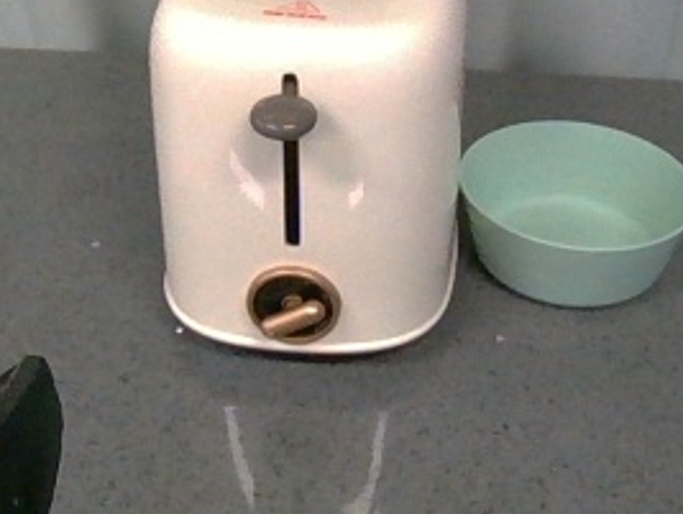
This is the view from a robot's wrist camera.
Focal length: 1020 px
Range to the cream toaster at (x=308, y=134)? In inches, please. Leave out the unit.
15.1
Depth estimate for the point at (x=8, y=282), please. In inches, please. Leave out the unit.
20.4
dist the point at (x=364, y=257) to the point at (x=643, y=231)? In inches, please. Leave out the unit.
7.5
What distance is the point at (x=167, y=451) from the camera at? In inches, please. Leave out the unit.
16.7
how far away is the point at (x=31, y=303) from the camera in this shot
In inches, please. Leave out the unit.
19.9
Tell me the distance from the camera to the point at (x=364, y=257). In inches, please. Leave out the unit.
16.5
